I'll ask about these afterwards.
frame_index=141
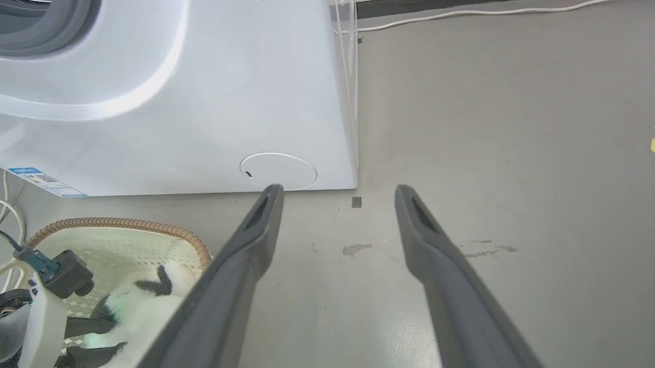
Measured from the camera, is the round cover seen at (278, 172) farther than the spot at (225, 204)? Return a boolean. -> false
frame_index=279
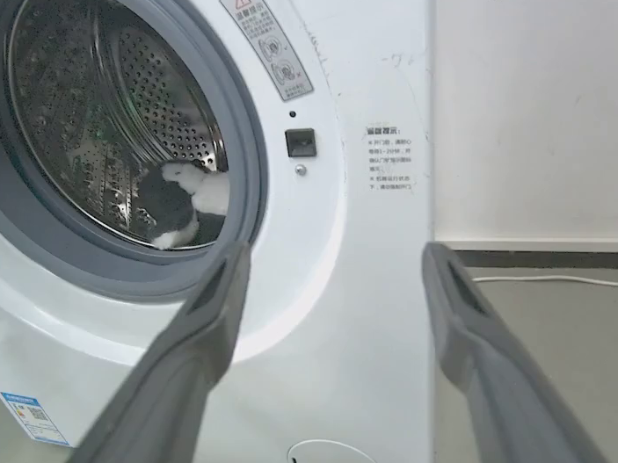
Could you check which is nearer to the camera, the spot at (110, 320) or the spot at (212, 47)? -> the spot at (212, 47)
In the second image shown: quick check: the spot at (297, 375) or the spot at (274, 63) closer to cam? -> the spot at (274, 63)
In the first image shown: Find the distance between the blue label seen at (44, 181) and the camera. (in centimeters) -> 49.3 cm
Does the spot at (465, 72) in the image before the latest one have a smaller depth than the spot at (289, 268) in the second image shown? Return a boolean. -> false
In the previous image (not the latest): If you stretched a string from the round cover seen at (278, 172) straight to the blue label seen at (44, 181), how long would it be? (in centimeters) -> 45.2 cm
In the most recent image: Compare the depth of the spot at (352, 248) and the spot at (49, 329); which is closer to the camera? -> the spot at (352, 248)
